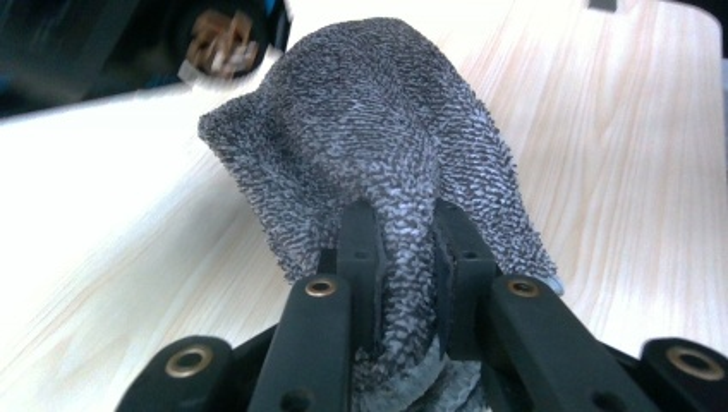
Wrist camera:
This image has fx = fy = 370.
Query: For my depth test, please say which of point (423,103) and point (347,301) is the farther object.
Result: Point (423,103).
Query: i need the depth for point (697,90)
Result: About 25.2 cm.
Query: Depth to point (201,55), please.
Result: About 9.1 cm.
